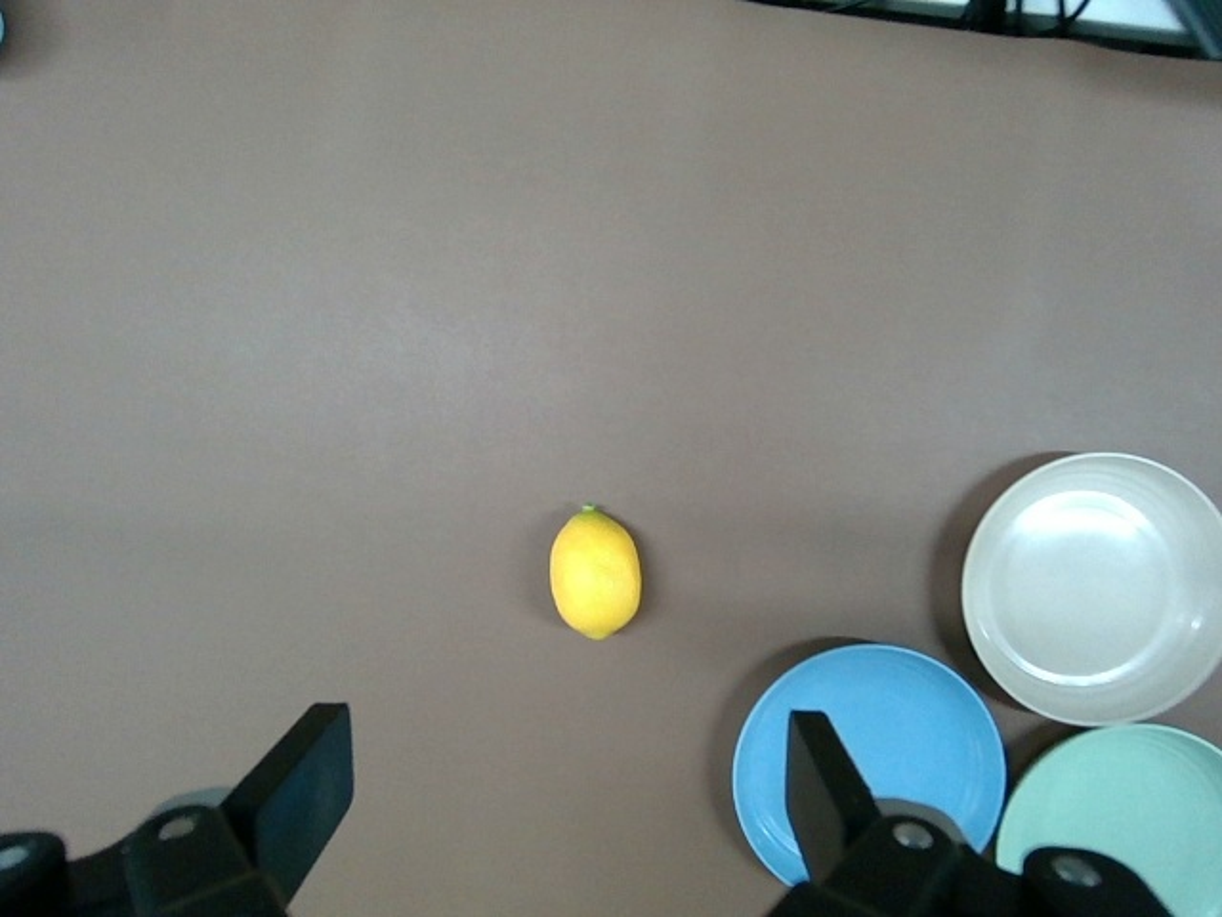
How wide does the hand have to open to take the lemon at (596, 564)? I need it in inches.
3 inches
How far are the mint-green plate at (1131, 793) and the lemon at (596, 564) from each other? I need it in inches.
17 inches
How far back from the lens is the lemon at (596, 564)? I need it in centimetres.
49 centimetres
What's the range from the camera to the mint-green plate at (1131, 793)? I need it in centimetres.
55 centimetres
